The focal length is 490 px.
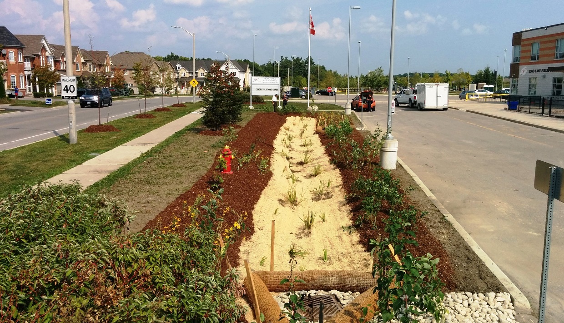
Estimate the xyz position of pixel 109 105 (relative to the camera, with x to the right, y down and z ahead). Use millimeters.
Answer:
(-14969, -4891, 42062)

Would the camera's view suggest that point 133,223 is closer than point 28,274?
No

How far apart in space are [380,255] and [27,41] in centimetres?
7705

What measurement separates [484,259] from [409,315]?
2.07 meters

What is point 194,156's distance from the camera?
1505 cm

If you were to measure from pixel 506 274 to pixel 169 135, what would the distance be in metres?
15.6

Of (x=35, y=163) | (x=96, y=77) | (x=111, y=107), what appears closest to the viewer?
(x=35, y=163)

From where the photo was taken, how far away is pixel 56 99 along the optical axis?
55250 millimetres

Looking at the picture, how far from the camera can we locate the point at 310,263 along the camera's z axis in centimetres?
784

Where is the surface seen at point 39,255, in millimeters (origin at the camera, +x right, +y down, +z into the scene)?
(-2072, 805, 4148)

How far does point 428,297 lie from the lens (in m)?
4.68

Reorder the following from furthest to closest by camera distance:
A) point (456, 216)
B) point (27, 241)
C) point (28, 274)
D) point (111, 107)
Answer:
point (111, 107), point (456, 216), point (27, 241), point (28, 274)

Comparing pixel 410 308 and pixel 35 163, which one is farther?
pixel 35 163

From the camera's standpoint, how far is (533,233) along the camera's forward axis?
28.2 feet

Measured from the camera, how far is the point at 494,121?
3072 cm

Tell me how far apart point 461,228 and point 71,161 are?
1064 centimetres

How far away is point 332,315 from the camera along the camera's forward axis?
5699 mm

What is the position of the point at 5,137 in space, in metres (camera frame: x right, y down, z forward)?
(-11.58, -1.01, 20.33)

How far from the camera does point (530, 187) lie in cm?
1192

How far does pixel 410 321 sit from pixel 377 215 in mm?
3559

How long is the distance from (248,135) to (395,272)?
14890 millimetres

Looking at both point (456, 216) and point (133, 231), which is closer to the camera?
point (133, 231)

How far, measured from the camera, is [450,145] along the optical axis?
19844 millimetres
